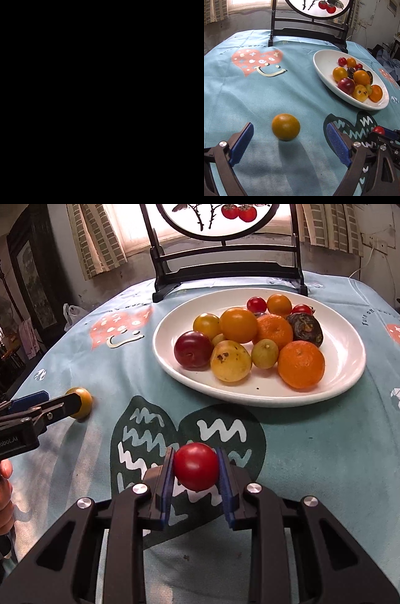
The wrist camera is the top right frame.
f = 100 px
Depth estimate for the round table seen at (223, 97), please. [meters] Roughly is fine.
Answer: approx. 0.17 meters
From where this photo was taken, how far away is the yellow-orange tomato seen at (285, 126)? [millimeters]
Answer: approx. 125 millimeters
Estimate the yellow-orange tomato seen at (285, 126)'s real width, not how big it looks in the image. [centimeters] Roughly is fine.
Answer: approx. 4 centimeters
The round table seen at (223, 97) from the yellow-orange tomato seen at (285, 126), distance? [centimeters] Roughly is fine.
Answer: approx. 14 centimeters
